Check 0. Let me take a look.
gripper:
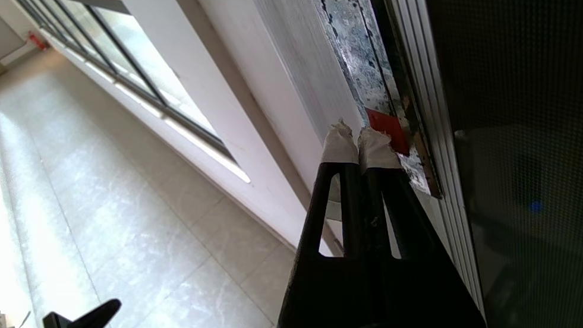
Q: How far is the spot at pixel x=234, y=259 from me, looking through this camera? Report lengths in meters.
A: 2.01
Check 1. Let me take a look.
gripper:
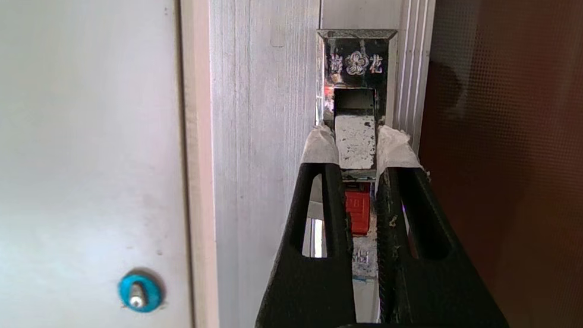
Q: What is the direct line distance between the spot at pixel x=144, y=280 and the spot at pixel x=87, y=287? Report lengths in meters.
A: 0.07
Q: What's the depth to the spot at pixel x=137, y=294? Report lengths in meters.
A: 0.43
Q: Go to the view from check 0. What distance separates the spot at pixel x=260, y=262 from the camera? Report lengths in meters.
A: 1.92
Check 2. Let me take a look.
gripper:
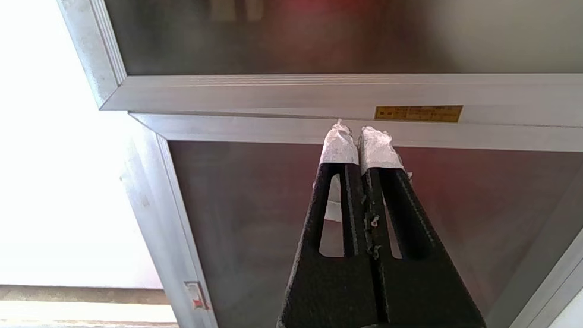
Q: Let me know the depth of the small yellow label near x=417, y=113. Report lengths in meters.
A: 0.38
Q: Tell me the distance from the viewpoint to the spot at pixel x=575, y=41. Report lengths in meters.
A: 0.33
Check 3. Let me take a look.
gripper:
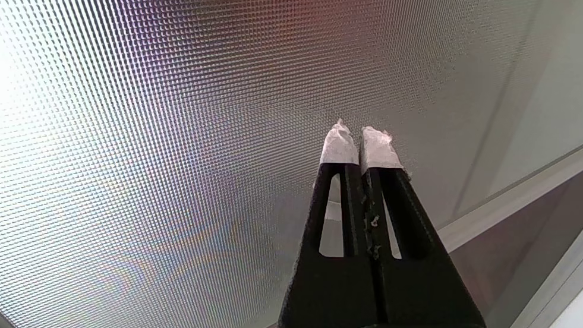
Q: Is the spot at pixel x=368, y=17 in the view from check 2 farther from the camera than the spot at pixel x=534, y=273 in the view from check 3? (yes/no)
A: no
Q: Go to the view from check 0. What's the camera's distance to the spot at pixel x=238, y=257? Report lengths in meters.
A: 2.01
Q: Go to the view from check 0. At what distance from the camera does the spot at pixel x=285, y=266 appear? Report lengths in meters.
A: 1.83
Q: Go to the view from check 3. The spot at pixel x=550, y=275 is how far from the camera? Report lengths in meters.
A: 0.56
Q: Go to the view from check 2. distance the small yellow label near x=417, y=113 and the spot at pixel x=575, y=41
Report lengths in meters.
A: 0.16
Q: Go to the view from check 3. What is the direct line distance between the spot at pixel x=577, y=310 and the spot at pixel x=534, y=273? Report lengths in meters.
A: 0.12
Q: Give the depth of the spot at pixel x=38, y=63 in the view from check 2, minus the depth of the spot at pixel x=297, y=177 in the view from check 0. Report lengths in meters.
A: -0.43
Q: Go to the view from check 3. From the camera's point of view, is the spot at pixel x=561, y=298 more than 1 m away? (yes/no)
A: no
